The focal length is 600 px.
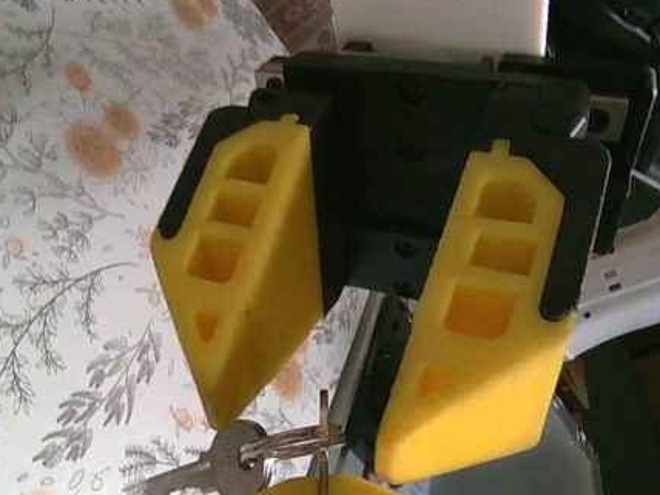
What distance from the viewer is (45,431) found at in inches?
10.94

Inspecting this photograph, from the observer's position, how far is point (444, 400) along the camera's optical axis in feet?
0.313

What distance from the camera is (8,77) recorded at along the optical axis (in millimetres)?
350

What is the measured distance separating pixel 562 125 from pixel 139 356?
0.283 metres

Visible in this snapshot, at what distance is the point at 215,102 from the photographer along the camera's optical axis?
516 mm

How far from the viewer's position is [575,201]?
112mm

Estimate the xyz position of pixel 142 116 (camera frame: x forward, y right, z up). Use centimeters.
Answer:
(43.3, -13.5, 9.4)

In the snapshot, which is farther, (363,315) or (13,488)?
(363,315)

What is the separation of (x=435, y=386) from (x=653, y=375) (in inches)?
204.45

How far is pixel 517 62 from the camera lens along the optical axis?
0.482 feet

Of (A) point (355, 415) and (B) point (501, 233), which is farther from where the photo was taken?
(A) point (355, 415)

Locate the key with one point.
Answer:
[321, 447]

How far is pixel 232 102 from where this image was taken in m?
0.540

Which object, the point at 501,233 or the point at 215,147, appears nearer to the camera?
the point at 501,233

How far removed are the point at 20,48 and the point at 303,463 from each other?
1.069 feet

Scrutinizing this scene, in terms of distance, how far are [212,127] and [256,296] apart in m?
0.045

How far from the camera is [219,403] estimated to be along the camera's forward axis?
4.26 inches

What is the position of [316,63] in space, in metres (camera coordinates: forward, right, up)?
(0.147, -0.003, 0.044)
